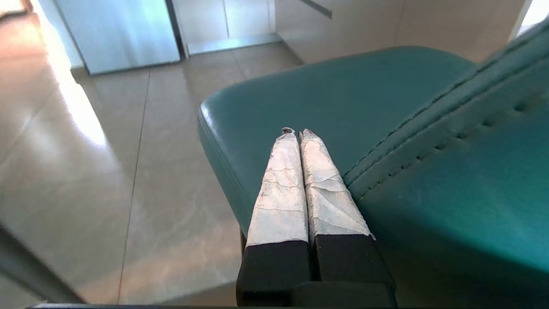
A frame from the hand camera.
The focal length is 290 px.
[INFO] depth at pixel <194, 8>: 1977 mm
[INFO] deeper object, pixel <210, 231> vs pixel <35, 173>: Pixel <35, 173>
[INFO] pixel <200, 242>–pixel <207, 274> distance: 113 mm
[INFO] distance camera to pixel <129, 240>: 950 mm
